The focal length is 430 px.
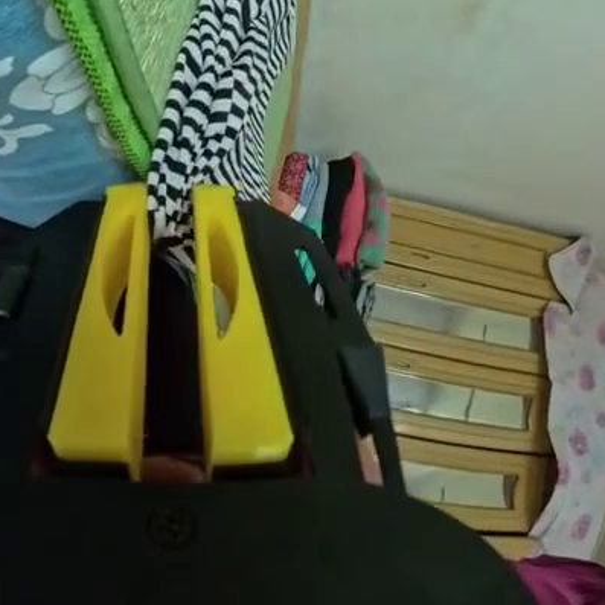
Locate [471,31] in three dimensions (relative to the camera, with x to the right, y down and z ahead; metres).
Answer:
(0.813, -1.089, 1.589)

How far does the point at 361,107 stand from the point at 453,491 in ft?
7.810

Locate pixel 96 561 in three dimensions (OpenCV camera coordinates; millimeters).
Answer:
(-24, 36, 48)

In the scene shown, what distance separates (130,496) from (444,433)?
297.9 cm

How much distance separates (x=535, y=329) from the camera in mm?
2896

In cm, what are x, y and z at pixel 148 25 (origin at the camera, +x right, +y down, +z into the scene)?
(-7.9, -15.2, 19.1)

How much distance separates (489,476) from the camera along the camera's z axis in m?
2.683

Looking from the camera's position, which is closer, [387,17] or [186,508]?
[186,508]

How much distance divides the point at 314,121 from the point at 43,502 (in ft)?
8.342

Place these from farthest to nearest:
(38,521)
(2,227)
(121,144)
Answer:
1. (2,227)
2. (121,144)
3. (38,521)

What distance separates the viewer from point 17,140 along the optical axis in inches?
7.45

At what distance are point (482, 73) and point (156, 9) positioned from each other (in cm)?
207.8

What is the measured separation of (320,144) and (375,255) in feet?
2.789

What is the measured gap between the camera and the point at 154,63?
21.3 centimetres

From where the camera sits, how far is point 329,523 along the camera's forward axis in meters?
0.060

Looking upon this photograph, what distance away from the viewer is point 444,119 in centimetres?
218.2

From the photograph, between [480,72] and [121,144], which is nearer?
[121,144]

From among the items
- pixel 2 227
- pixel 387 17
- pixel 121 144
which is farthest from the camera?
pixel 387 17

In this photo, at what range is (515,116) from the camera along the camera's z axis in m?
2.037

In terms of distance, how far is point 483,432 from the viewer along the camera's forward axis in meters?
2.756

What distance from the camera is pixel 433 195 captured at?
2.920 metres

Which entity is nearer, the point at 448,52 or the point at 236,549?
the point at 236,549

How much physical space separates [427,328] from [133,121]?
111.55 inches
